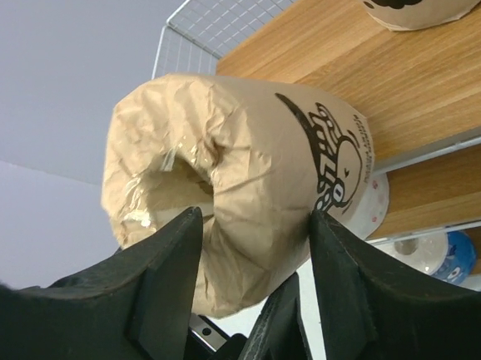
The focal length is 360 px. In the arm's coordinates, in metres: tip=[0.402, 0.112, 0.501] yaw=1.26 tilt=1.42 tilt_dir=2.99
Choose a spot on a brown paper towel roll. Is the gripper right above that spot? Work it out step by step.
Brown paper towel roll: at (245, 148)
Going straight down, the gripper lands at: (362, 247)
Offset right in the image ≈ 0.022 m, ignoring height (the point only appears left of the landing spot because of the viewpoint)
Offset up in the image ≈ 0.011 m
Image right, in the arm's axes = (cos(yaw), sin(yaw)) = (cos(1.26), sin(1.26)) = (0.306, 0.952)
Image up, in the arm's axes = (-sin(yaw), cos(yaw)) = (-0.952, 0.306)
Move = offset right · image right + offset up · image up = 0.022 · (0.306, 0.952) + 0.011 · (-0.952, 0.306) = (-0.004, 0.024) m
Target = tip + move = (0.402, 0.112) + (-0.004, 0.024) = (0.398, 0.136) m
Distance to move = √((-0.004)² + 0.024²) = 0.024 m
Lined up (within 0.02 m)? 0.024 ≥ 0.02, so no
